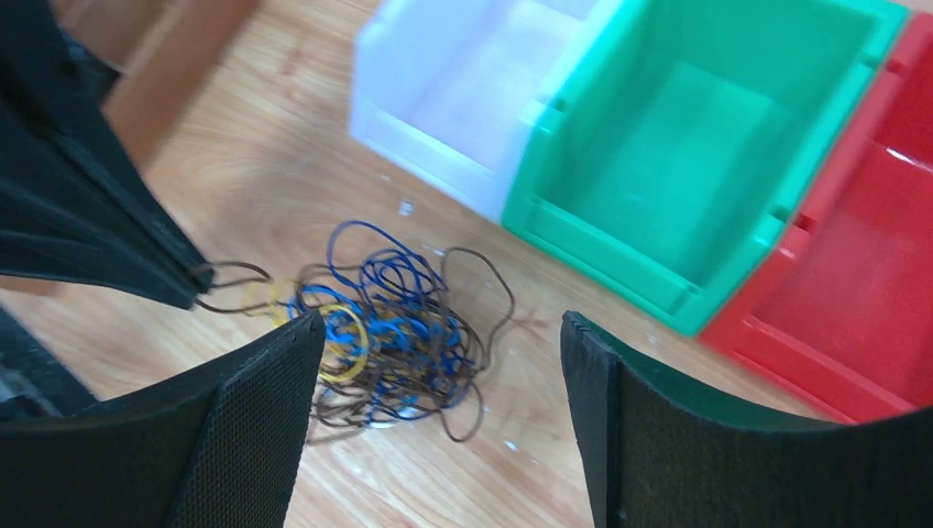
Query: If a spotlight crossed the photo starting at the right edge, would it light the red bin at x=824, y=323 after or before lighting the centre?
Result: before
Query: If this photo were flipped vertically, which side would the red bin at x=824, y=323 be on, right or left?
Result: right
